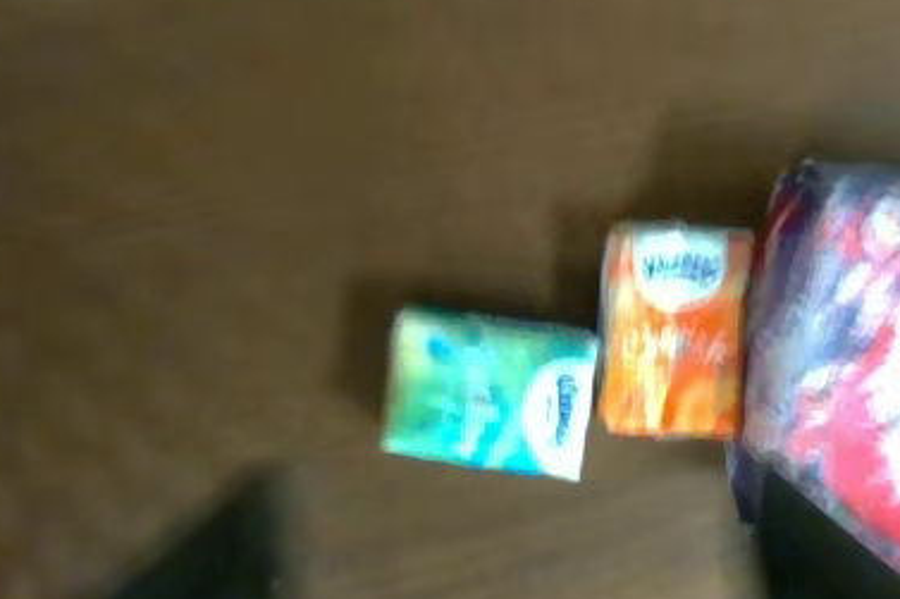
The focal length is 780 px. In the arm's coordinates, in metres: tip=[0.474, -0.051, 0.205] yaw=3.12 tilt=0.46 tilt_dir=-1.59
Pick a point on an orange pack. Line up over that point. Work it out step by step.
Orange pack: pixel (674, 266)
Going straight down, the gripper lands at: (518, 309)
Error right in the image: about 0.057 m
Error up in the image: about 0.019 m
Image right, in the arm's axes = (cos(yaw), sin(yaw)) = (cos(3.12), sin(3.12)) = (-1.000, 0.022)
Image up, in the arm's axes = (-sin(yaw), cos(yaw)) = (-0.022, -1.000)
Move = error right * image right + error up * image up = 0.057 * (-1.000, 0.022) + 0.019 * (-0.022, -1.000) = (-0.057, -0.018) m
Target = tip + move = (0.474, -0.051) + (-0.057, -0.018) = (0.417, -0.069) m
Length of the move = sqrt((-0.057)^2 + (-0.018)^2) = 0.060 m
Lined up to begin with (within 0.02 m)? 0.060 >= 0.02, so no
